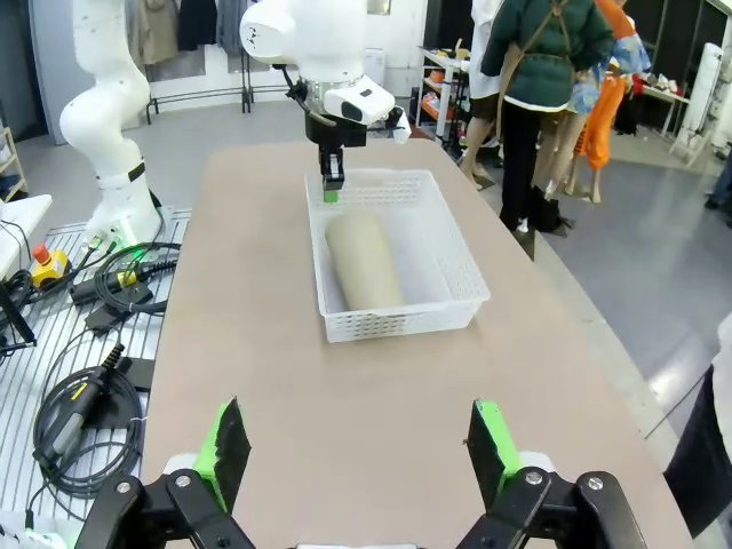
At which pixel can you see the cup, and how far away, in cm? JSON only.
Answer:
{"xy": [360, 267], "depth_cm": 51.4}

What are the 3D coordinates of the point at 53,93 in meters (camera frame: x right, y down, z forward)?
(-3.073, -1.936, 2.907)

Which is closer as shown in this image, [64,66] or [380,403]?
[380,403]

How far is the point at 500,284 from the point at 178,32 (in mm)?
3800

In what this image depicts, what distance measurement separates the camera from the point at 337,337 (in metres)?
0.517

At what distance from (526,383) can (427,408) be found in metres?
0.137

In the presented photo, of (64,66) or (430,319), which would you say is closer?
(430,319)

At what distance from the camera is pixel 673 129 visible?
428.6cm

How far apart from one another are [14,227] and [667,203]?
406.7 cm

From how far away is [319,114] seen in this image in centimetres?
51.3

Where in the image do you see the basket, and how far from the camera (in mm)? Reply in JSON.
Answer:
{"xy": [403, 323], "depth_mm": 511}

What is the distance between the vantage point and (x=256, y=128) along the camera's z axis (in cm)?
325.7

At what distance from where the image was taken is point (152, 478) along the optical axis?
37.1 cm

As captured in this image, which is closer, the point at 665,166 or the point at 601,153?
the point at 601,153

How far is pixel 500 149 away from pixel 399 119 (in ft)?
8.657

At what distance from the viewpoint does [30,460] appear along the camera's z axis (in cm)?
47.7

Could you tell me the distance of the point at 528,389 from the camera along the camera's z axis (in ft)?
1.584

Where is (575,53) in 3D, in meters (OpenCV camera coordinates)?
(0.988, -1.120, 1.563)

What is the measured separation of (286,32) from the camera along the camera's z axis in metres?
0.432
